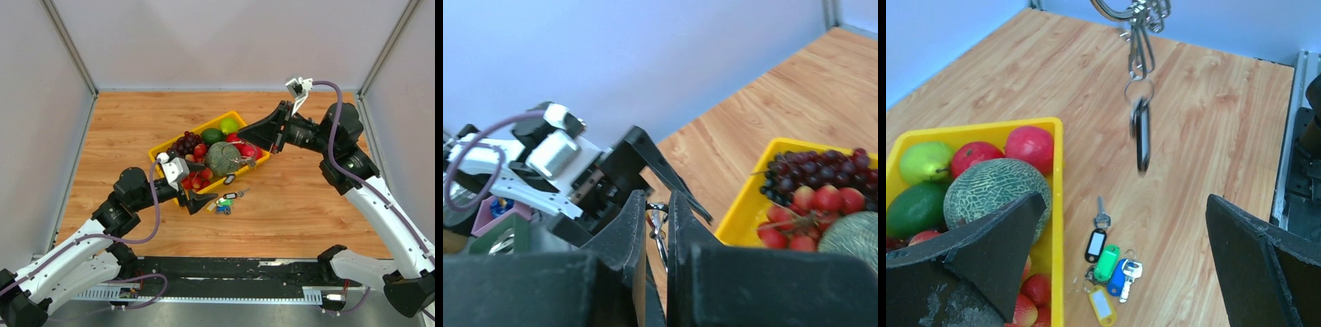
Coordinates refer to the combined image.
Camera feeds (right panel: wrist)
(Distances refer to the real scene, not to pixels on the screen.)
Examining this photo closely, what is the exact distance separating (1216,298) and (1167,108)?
33.9 centimetres

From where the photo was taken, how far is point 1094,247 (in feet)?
1.28

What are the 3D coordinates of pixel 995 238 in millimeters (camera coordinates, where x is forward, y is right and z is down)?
(102, -37, 26)

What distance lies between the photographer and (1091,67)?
64.3 cm

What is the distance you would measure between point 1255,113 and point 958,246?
566 millimetres

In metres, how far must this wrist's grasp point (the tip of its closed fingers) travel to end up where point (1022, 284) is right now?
0.25

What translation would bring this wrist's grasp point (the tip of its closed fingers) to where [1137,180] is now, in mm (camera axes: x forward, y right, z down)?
(308, 44, 7)

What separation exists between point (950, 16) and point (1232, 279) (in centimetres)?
77.6

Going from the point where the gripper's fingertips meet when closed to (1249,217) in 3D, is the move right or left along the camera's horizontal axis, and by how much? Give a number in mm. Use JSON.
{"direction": "right", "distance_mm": 46}

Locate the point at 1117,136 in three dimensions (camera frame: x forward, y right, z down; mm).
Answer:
(515, 26, -47)

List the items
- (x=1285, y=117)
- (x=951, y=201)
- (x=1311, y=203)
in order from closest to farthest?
(x=951, y=201) → (x=1311, y=203) → (x=1285, y=117)

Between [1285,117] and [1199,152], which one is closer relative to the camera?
[1199,152]

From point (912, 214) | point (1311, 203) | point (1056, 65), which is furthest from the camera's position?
point (1056, 65)

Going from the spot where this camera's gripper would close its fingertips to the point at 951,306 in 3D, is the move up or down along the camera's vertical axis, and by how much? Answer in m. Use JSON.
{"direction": "down", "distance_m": 0.018}

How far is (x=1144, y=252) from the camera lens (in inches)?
15.19

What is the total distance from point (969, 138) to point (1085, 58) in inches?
12.88

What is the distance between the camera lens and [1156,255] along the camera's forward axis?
1.256 ft

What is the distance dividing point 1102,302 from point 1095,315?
16mm

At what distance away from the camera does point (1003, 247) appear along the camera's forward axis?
0.357 feet

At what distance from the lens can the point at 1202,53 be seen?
659 mm

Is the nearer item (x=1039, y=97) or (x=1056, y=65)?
(x=1039, y=97)

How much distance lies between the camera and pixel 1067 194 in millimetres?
449

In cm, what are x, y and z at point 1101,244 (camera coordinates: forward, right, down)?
(39.4, -0.3, 10.8)

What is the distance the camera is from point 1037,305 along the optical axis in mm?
325

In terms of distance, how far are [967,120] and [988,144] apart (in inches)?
6.50

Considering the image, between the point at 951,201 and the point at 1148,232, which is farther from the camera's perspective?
the point at 1148,232

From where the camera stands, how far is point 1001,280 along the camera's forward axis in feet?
0.35
